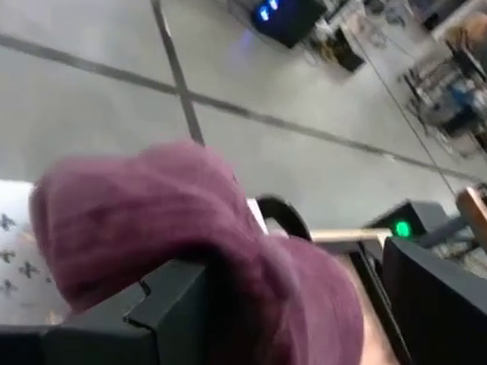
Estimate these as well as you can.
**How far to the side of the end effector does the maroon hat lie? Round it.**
5 centimetres left

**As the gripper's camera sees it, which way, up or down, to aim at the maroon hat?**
up

